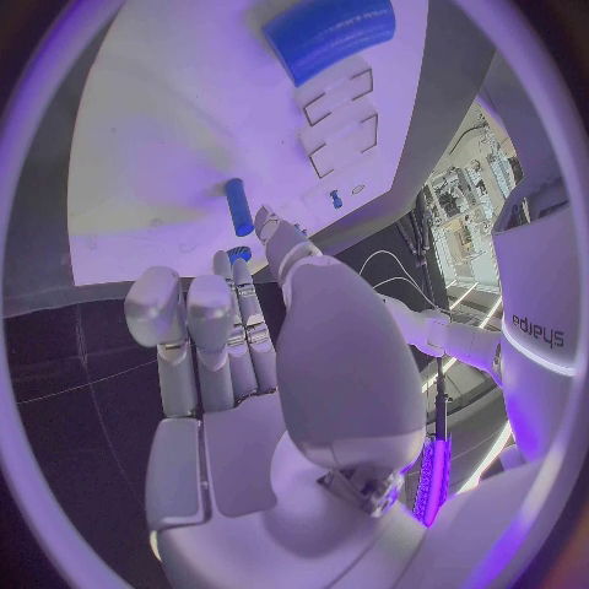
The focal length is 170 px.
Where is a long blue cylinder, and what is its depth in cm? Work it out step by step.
Location: (233, 189)
Opposite edges: (231, 180), (246, 234)
Apparent size = √((246 - 231)² + (234 - 180)²) = 56 px
True size ≈ 4.5 cm
Depth = focal length × true size / apparent size = 170 × 4.5 / 56 = 13.7 cm
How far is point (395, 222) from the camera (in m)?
0.633
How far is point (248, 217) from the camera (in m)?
0.124
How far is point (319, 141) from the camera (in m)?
0.113
